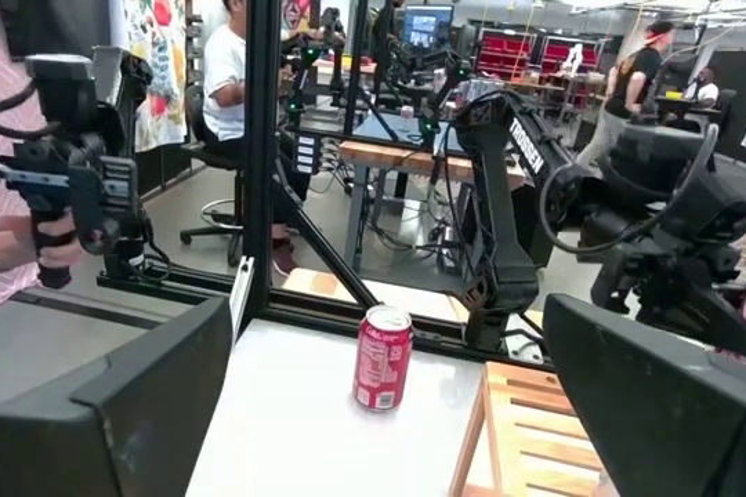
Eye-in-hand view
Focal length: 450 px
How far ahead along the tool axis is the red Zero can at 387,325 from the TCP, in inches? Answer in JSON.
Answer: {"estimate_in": 14.3}
